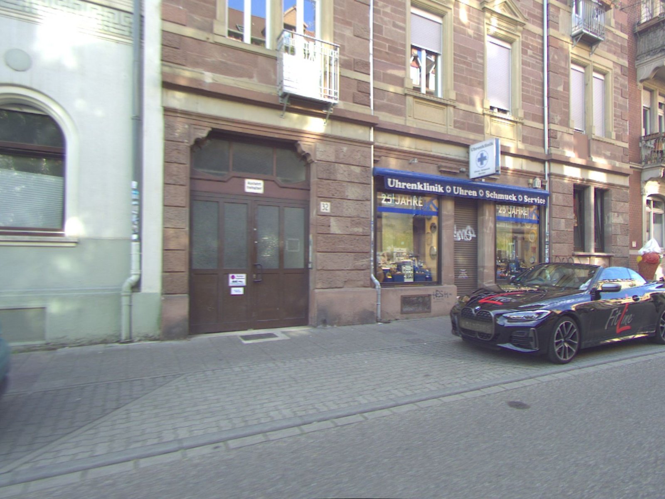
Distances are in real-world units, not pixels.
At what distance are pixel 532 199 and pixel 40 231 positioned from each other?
35.8 ft

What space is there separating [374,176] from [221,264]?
12.1 ft

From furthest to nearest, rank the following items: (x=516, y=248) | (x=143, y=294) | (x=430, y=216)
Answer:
(x=516, y=248) → (x=430, y=216) → (x=143, y=294)

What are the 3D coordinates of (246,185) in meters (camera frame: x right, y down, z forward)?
(-1.60, -1.15, 7.80)

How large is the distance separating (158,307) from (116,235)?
4.14 feet

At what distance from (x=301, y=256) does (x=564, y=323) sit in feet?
15.9

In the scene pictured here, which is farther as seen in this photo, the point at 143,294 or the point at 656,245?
the point at 656,245

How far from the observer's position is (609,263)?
41.2ft

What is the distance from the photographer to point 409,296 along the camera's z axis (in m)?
9.78

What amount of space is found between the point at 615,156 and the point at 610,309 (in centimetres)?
921

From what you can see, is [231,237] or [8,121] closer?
[231,237]

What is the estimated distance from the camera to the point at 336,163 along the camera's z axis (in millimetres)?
8298

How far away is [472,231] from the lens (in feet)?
34.3

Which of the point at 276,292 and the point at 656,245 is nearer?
the point at 276,292

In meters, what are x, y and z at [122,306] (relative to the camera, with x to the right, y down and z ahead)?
(-3.27, 0.86, 6.65)

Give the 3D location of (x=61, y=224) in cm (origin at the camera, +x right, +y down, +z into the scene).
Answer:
(-415, -37, 662)

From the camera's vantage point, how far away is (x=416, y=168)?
370 inches

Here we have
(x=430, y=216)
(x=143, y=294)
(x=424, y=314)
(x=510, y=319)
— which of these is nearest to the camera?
(x=510, y=319)

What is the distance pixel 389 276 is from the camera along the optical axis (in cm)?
921

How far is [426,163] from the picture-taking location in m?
9.60

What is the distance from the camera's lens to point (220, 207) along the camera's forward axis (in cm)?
765

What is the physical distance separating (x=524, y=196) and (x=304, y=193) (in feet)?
20.7

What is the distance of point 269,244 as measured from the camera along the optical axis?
26.4 feet
